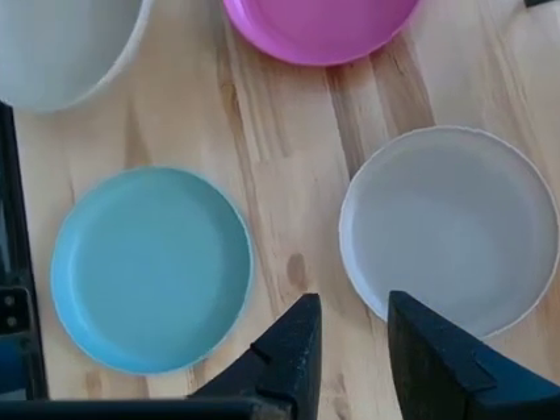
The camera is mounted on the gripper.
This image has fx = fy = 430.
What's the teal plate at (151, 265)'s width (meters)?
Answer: about 0.189 m
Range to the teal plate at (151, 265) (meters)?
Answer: about 0.398 m
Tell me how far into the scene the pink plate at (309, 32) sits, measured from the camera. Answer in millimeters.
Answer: about 409 mm
